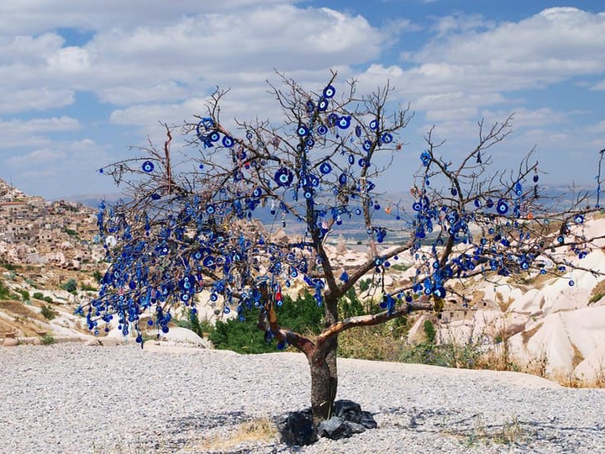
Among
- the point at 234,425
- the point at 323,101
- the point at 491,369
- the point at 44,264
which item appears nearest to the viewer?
the point at 323,101

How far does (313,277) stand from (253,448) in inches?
64.6

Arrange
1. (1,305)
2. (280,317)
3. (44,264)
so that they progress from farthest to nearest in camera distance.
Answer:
1. (44,264)
2. (1,305)
3. (280,317)

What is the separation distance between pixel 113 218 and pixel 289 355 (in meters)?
6.73

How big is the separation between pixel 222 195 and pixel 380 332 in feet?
31.1

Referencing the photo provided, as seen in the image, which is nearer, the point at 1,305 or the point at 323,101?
the point at 323,101

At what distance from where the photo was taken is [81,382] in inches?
416

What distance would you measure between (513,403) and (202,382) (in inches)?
164

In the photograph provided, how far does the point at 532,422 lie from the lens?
7624mm

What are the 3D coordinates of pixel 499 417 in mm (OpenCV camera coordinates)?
(2051, 1984, 7869)

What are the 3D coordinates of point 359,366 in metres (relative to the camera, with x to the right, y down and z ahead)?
(0.89, 2.18, 11.71)

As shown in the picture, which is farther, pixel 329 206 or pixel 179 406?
pixel 179 406

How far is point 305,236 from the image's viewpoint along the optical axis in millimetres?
6666

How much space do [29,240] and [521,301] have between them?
63.5 metres

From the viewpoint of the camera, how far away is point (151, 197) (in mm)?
6484

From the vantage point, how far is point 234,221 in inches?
250

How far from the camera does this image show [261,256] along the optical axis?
20.5ft

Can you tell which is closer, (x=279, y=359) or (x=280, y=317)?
(x=279, y=359)

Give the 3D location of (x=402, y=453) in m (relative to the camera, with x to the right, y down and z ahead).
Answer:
(0.82, 1.88, 6.21)

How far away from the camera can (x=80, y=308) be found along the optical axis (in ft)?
20.5

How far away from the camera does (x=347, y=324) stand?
678cm

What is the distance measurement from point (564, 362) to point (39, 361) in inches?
351

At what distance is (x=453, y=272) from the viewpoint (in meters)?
6.24
